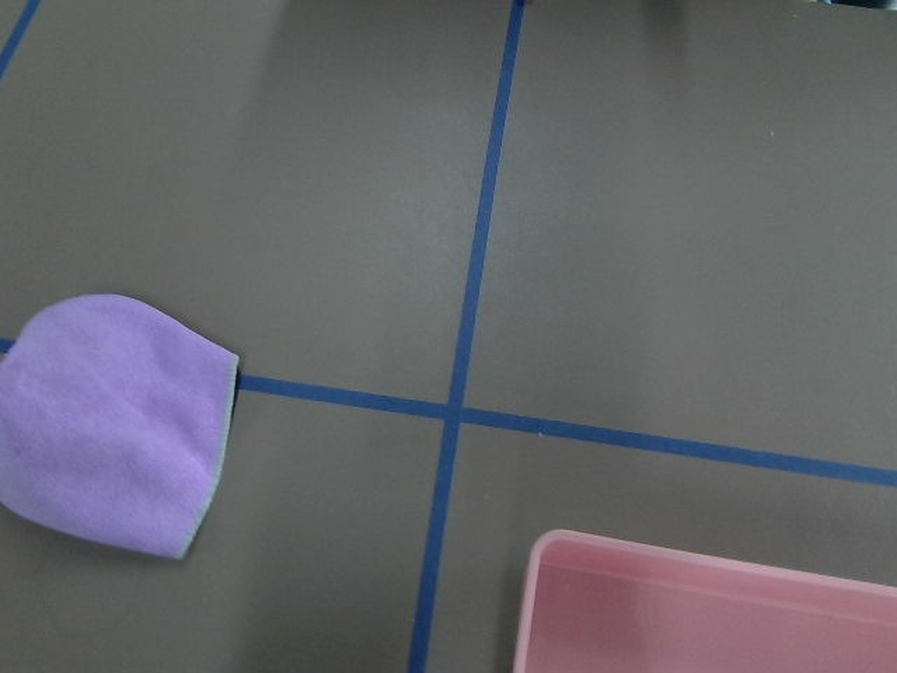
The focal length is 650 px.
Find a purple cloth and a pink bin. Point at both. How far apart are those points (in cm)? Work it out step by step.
Purple cloth: pixel (117, 396), depth: about 39.3 cm
Pink bin: pixel (611, 606), depth: about 38.0 cm
Gap across the image: about 32.1 cm
Depth gap = 39.3 - 38.0 = 1.3 cm
Total distance = sqrt(gap across the image^2 + depth gap^2) = sqrt(32.1^2 + 1.3^2) = 32.1 cm
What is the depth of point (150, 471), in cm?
38.4
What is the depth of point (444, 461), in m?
0.411
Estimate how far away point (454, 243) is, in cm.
46.5
